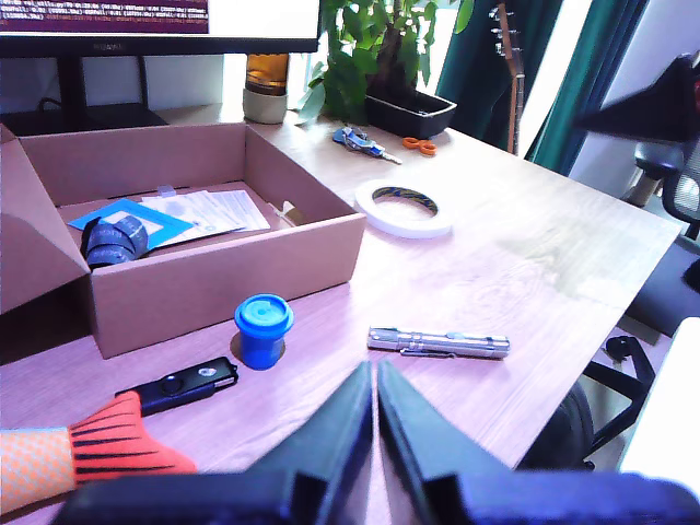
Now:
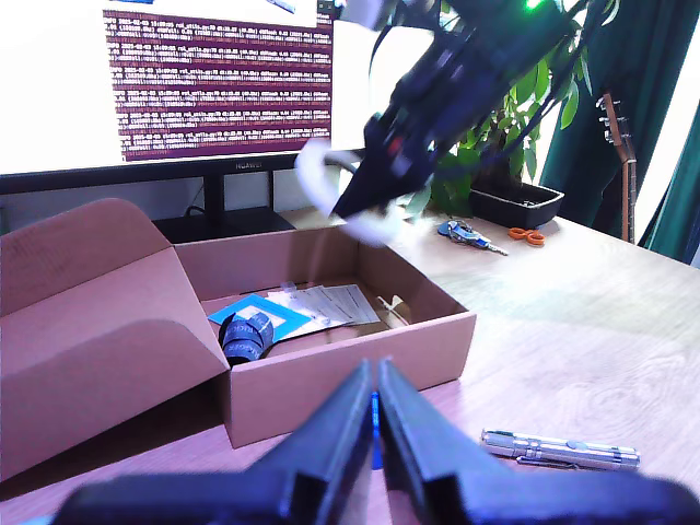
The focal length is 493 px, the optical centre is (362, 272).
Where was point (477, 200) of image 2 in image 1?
[372, 107]
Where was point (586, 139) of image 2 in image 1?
[480, 50]
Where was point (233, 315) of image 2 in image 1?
[98, 219]
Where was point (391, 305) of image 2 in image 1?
[281, 212]
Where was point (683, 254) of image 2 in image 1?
[559, 170]
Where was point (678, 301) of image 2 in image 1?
[552, 208]
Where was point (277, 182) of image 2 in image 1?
[149, 73]
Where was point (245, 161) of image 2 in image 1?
[107, 41]
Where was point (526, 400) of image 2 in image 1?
[412, 299]
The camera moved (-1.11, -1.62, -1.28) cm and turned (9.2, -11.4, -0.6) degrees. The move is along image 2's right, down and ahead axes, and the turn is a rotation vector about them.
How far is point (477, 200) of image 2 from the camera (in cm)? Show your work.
In image 1: (372, 107)
Lens distortion: small
Without the rotation = (372, 107) rotated by (-9.2, 11.4, 0.6) degrees = (471, 189)
Parallax in y = 189 - 200 = -11 px
Pixels from centre = 189 - 272 = -83 px
Depth = (focal length * move down - pixels from centre * move ahead) / parallax = (493 * (-1.62) - (-83) * (-1.28)) / (-11) = (-798.66 - 106.24) / (-11) = -904.9 / (-11) = 82.3 cm
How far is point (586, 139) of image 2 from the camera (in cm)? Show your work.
In image 1: (480, 50)
Lens distortion: small
Without the rotation = (480, 50) rotated by (-9.2, 11.4, 0.6) degrees = (582, 130)
Parallax in y = 130 - 139 = -9 px, too small to triangulate
Depth by eye ≈ 106.7 cm
